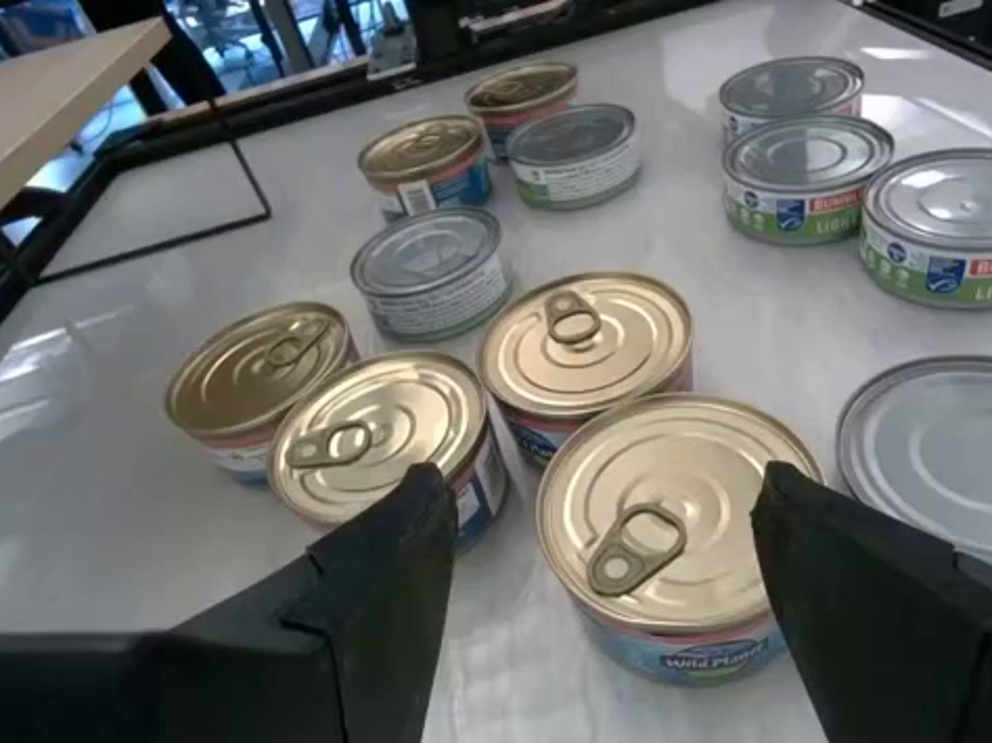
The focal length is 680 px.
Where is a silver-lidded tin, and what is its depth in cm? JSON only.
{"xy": [430, 268], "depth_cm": 35.6}
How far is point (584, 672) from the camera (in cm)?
21.7
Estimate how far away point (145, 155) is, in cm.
69.7
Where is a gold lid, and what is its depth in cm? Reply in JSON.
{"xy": [651, 480], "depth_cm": 21.5}
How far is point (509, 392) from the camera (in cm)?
25.9
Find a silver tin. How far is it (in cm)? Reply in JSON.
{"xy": [986, 448], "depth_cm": 21.0}
